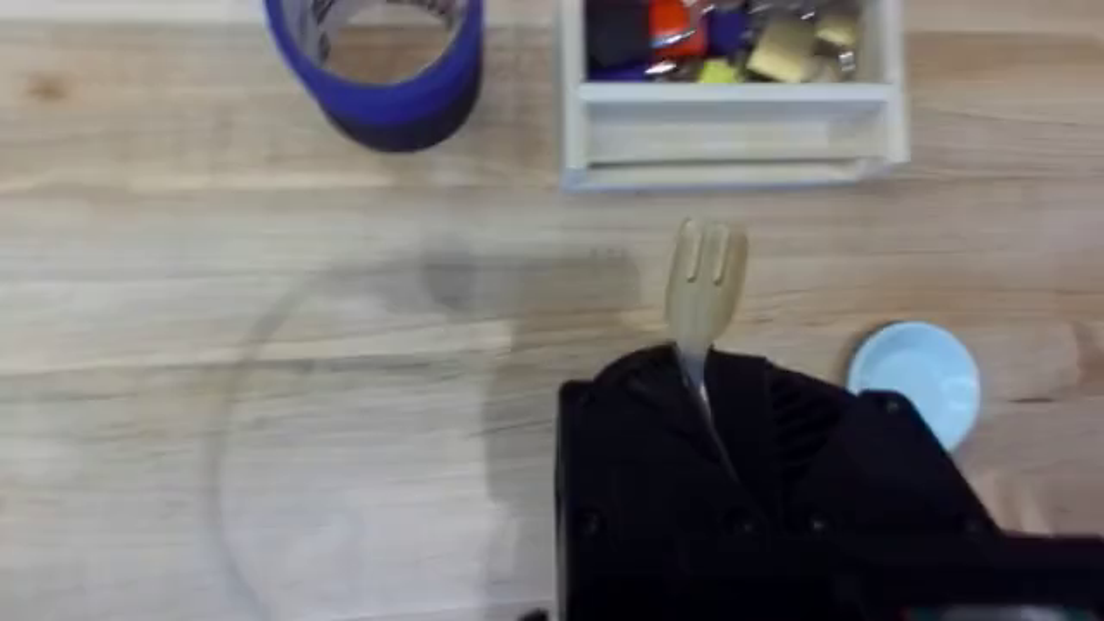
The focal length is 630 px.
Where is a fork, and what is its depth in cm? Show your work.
Pixel: (706, 295)
Edges: (664, 308), (730, 320)
Apparent size = √((730 − 664)² + (320 − 308)²) = 67 px
Real size ≈ 2.0 cm
Depth = focal length × real size ÷ apparent size = 630 × 2.0 ÷ 67 = 18.8 cm
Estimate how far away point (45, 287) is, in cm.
32.3
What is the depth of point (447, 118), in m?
0.323
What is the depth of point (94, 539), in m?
0.318
